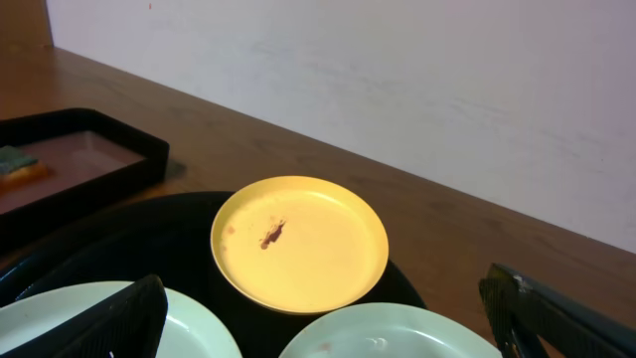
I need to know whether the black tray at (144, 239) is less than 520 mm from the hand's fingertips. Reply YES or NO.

YES

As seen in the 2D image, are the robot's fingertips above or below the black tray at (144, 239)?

below

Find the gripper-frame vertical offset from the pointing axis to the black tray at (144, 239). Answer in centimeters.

down by 12.2

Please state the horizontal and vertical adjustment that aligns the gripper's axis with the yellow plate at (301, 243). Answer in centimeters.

left by 1.7, then down by 14.6

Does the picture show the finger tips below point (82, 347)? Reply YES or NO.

NO

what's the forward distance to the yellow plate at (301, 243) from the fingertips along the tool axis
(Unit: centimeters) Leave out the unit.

22.7

